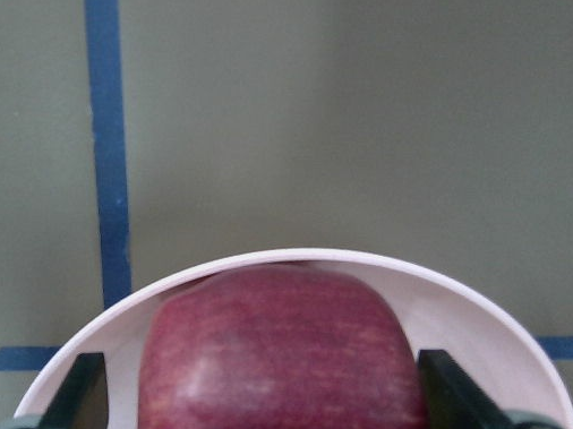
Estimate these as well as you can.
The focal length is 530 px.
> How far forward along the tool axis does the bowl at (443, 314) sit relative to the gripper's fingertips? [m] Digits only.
0.015
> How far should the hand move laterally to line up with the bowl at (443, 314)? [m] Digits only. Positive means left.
-0.059
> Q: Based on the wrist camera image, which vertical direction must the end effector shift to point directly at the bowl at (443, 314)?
up
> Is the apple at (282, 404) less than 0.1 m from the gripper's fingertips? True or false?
True
